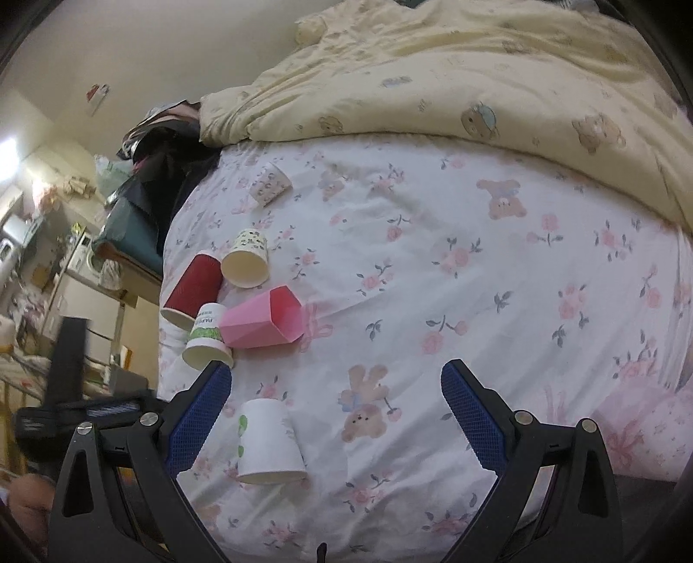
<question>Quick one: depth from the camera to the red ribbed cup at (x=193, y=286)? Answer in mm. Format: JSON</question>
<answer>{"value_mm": 386}</answer>
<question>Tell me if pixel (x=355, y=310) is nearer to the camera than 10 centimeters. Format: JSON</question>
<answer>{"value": false}</answer>
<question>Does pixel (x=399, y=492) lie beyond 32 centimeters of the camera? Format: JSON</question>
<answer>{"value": false}</answer>
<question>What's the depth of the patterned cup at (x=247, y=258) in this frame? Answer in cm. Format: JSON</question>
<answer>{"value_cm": 35.3}</answer>
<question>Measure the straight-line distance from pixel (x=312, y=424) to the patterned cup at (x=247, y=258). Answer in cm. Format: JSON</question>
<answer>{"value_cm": 23.1}</answer>
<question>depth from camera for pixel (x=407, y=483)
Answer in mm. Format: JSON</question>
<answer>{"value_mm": 173}</answer>
